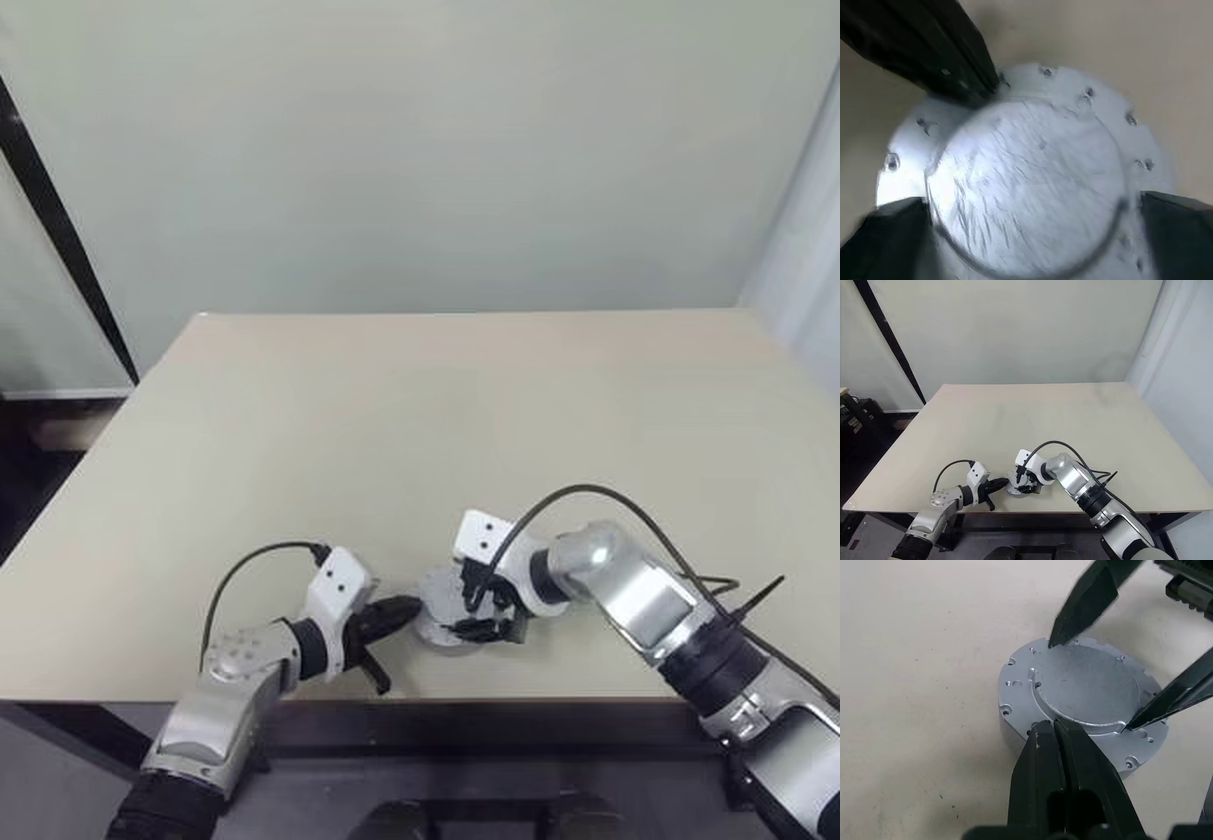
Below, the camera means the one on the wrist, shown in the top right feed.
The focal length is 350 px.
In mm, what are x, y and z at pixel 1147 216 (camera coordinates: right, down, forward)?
(33, 21, 96)

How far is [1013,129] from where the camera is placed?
0.105 meters

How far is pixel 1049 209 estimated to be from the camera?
0.311 feet

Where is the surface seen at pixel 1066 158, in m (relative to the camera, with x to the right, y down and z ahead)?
(0.011, 0.006, 0.101)

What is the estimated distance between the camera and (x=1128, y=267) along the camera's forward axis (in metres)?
0.095

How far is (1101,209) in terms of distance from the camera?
9.7cm

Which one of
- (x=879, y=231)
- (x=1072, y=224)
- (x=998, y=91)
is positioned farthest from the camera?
(x=998, y=91)

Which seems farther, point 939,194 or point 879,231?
point 939,194

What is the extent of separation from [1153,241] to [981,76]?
0.068 metres

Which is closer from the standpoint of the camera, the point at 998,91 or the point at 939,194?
the point at 939,194

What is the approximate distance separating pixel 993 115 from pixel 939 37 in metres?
0.027

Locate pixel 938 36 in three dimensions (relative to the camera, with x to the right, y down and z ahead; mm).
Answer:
(-25, -29, 98)

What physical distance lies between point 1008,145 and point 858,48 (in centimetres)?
5.6

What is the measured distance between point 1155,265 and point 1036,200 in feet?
0.118

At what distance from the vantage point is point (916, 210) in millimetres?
92

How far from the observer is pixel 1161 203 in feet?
0.298

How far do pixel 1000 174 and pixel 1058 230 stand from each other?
0.073 ft

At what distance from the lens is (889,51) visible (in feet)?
0.334

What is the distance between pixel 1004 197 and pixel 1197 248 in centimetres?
4.8

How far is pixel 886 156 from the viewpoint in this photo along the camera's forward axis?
0.368 feet

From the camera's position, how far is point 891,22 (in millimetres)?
94

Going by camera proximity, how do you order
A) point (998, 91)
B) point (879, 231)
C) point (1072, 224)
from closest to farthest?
point (879, 231)
point (1072, 224)
point (998, 91)

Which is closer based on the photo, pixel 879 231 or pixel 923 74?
pixel 879 231
